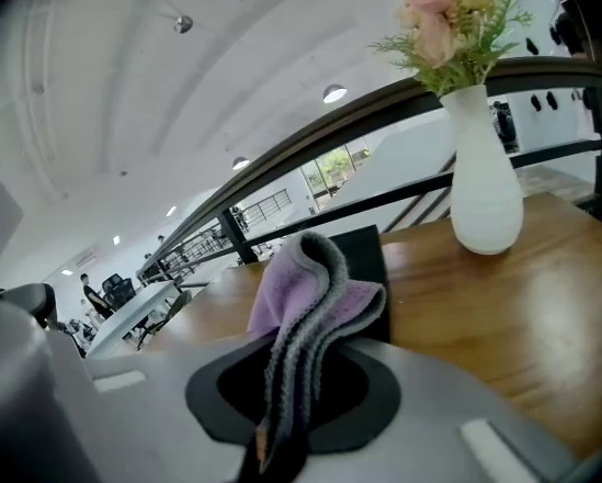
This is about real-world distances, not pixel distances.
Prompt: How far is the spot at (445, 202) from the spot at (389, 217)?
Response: The distance is about 0.697 metres.

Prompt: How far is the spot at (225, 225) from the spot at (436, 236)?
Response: The distance is about 0.734 metres.

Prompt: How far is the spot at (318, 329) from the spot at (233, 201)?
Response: The distance is about 0.634 metres.

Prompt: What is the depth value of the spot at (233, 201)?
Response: Close to 0.614 metres.

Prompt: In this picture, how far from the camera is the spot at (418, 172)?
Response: That's 1.517 metres.

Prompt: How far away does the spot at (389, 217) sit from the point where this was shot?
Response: Estimated at 1.678 metres.

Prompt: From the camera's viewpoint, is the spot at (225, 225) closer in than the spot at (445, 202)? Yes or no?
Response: yes

